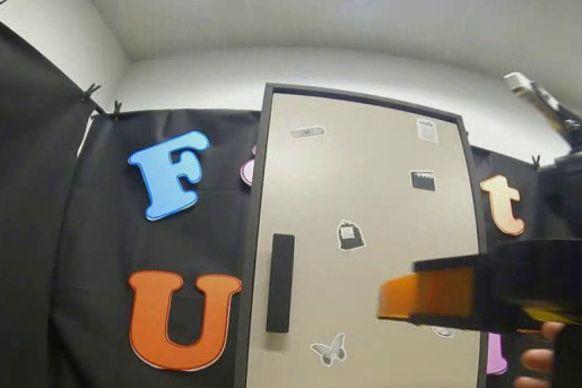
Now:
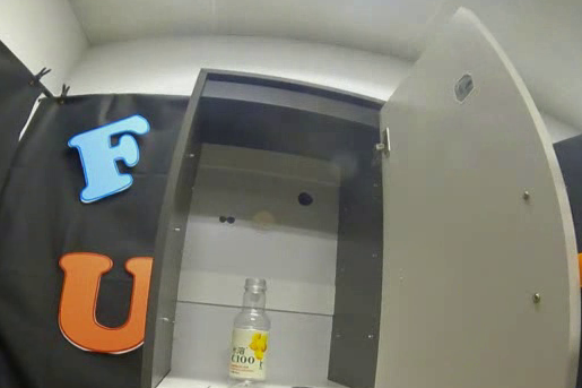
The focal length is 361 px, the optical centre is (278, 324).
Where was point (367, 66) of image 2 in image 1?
[415, 72]
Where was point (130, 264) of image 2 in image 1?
[201, 281]
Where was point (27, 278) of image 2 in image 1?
[96, 297]
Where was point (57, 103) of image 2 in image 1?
[110, 119]
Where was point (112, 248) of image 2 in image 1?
[182, 266]
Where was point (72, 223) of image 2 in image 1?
[140, 241]
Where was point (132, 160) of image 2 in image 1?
[195, 176]
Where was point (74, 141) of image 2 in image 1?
[134, 158]
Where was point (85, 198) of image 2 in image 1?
[150, 216]
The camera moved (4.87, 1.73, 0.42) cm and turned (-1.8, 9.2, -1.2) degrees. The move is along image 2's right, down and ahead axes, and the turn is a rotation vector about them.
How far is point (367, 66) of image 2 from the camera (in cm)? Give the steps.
In image 1: (415, 72)
Lens distortion: too large to triangulate
Estimated depth ≈ 127.8 cm
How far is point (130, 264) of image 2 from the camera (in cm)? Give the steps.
In image 1: (201, 281)
Lens distortion: too large to triangulate
Estimated depth ≈ 89.0 cm
